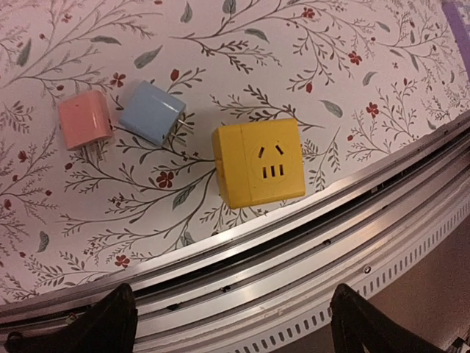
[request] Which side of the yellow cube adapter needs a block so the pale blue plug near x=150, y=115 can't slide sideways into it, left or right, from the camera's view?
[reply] left
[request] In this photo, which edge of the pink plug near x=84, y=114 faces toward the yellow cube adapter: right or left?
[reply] right
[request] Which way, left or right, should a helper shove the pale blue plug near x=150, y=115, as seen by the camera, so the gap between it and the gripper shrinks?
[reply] right
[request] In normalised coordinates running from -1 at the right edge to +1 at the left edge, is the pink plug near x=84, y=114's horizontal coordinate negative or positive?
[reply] positive
